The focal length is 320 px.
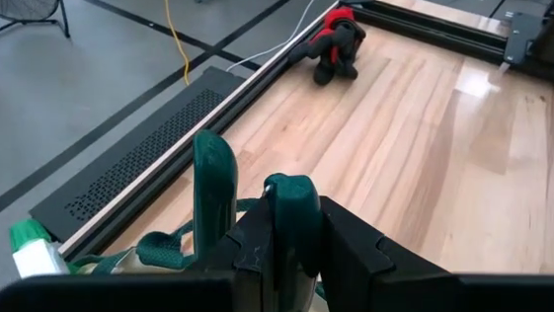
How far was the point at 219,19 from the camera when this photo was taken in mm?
2349

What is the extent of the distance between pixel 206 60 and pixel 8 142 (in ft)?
3.700

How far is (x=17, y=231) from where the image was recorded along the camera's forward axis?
157 millimetres

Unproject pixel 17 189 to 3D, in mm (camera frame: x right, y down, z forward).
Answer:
(-1107, 141, 1308)

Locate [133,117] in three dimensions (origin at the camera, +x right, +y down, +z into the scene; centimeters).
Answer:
(-74.4, -20.2, 162.8)

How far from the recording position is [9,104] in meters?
1.636

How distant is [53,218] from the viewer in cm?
51.2

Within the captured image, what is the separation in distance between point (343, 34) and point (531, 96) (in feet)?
1.056

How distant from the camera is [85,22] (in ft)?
7.238

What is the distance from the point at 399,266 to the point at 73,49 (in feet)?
8.021

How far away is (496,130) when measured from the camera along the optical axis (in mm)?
466

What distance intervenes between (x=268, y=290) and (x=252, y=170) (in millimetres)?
320

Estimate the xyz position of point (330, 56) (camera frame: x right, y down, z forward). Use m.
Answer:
(0.084, -0.157, 0.509)

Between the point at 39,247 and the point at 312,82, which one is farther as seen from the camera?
the point at 312,82

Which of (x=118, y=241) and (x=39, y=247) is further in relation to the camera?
(x=118, y=241)

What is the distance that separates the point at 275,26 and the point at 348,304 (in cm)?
245.9

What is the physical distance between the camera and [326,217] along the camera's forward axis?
87 millimetres

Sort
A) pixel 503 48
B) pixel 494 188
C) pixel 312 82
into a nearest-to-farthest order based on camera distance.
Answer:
1. pixel 494 188
2. pixel 312 82
3. pixel 503 48

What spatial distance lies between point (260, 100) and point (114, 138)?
1291mm

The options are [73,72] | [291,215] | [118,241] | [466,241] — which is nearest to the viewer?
[291,215]

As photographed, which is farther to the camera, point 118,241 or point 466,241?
point 466,241

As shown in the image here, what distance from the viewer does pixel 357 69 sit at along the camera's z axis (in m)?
0.546

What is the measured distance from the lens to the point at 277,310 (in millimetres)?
93
